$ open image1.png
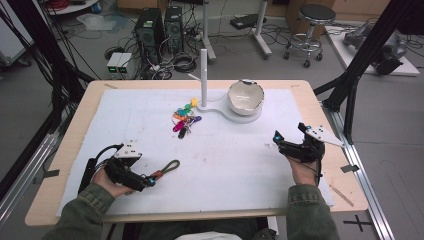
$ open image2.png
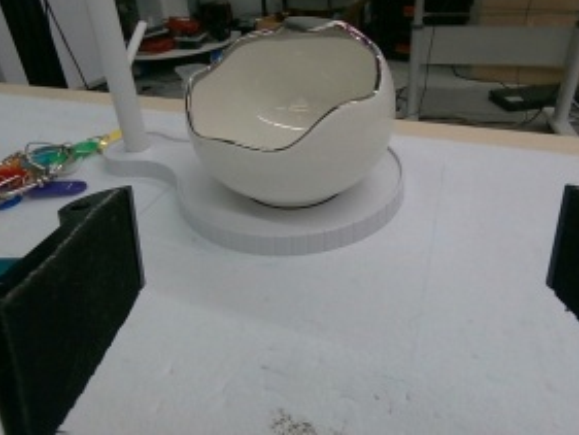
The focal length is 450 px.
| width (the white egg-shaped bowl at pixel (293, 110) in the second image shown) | 11.9cm. |
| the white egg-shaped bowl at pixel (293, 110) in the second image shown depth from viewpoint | 31.9cm. |
